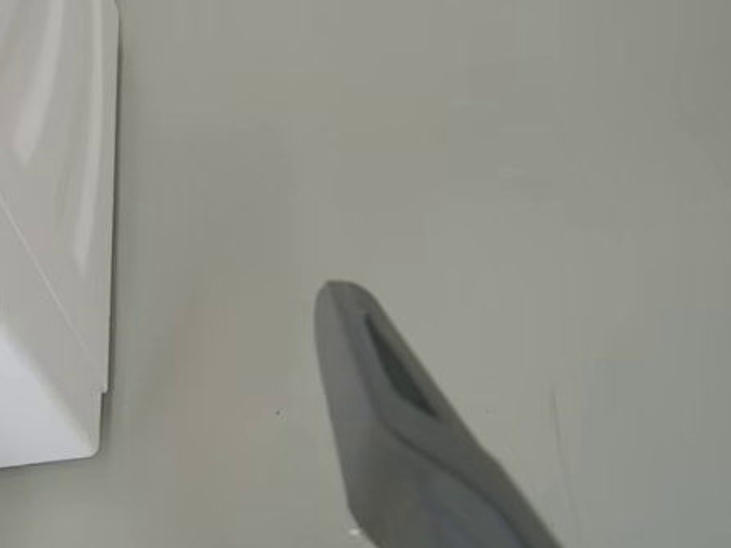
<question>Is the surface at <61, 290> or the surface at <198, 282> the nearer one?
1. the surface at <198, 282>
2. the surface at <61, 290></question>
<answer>2. the surface at <61, 290></answer>
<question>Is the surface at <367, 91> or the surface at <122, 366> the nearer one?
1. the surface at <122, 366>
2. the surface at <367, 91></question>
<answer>1. the surface at <122, 366></answer>
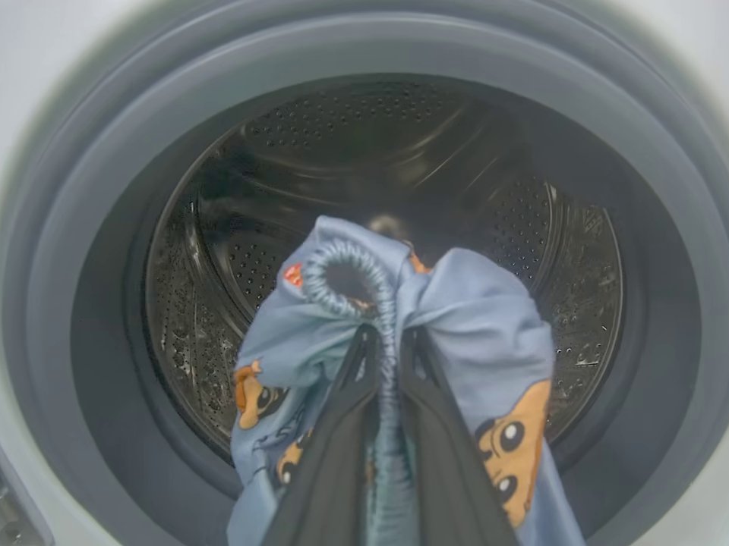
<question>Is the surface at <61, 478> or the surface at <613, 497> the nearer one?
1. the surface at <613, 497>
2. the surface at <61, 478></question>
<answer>2. the surface at <61, 478></answer>
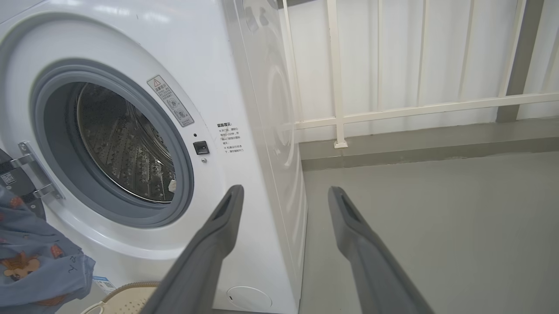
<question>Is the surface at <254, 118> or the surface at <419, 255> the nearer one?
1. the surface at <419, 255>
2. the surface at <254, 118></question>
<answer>2. the surface at <254, 118></answer>
